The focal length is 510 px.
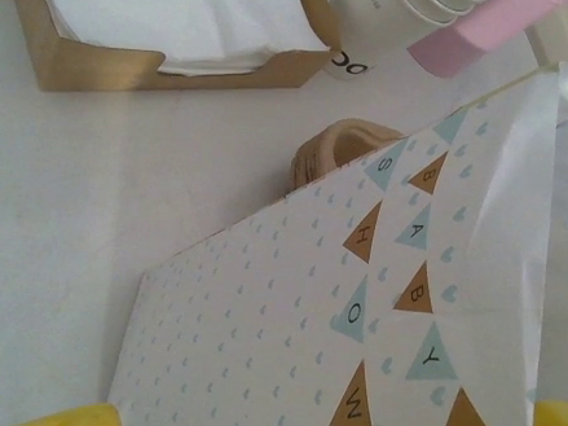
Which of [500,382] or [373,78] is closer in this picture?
[500,382]

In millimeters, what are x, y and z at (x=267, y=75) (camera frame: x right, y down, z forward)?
(-12, -104, 393)

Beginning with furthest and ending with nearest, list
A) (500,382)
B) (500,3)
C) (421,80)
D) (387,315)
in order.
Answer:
1. (421,80)
2. (500,3)
3. (387,315)
4. (500,382)

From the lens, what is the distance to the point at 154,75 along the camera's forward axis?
0.338 meters

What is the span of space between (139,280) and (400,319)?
0.240 m

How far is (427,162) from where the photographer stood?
0.403 feet

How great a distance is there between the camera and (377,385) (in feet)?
0.344

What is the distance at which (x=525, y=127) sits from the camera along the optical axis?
10.3 centimetres

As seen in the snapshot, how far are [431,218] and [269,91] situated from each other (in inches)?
12.81

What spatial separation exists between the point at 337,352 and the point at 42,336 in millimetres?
217

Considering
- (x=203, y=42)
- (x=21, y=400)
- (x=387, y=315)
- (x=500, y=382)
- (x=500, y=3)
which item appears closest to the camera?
(x=500, y=382)

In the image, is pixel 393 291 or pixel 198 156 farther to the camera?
pixel 198 156

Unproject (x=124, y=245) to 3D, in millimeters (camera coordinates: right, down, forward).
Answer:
(-97, 20, 319)

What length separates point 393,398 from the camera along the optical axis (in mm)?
99

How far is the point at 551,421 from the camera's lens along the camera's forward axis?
7.9 cm

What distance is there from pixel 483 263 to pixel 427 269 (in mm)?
14

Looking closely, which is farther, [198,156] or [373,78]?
[373,78]

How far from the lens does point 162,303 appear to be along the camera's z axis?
0.835 ft

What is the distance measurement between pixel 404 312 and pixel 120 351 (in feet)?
0.727

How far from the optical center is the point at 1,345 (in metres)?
0.269

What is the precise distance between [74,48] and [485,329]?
27.1cm

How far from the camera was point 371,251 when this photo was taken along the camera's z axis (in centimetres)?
12.5

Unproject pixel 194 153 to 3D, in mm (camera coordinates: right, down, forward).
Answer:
(-62, -41, 364)
